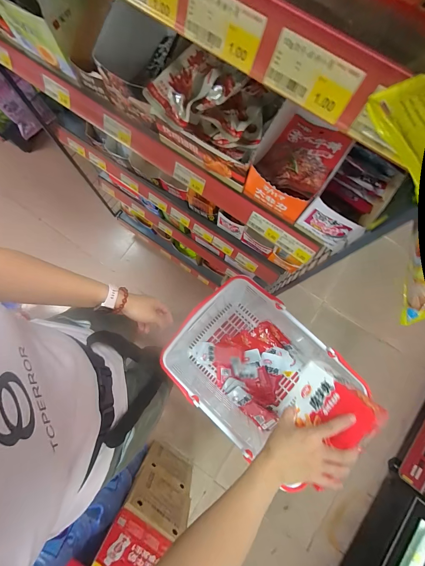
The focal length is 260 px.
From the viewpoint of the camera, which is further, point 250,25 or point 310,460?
point 310,460

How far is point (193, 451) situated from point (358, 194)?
126.6cm

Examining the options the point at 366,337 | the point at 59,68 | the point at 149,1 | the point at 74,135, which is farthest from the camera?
the point at 366,337

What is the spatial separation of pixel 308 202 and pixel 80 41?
0.403 m

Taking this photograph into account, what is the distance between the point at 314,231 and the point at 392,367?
1330 millimetres

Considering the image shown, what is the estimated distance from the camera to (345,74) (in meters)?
0.163

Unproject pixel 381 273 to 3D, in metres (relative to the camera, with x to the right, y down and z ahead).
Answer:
(0.826, -0.048, 1.250)

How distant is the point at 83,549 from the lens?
68.2 cm

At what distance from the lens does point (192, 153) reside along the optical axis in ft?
1.273

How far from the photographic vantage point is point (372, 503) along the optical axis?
1.282m

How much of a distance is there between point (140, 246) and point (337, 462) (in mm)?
1266

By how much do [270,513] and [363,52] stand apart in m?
1.583

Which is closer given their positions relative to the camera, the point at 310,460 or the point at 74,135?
the point at 310,460

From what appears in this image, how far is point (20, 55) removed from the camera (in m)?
0.457

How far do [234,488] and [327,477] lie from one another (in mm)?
148

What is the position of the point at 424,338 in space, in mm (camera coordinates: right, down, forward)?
(1016, 268, 1224)

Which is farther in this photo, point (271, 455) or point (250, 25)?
point (271, 455)

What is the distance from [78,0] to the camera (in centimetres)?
35.0

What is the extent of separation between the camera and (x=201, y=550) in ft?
0.997

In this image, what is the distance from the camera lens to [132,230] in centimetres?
125.5

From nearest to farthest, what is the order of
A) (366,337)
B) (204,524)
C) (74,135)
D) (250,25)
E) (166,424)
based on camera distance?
1. (250,25)
2. (204,524)
3. (74,135)
4. (166,424)
5. (366,337)

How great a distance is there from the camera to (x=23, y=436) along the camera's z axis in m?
0.196

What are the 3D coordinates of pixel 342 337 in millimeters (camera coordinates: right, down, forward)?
(727, 302, 1422)
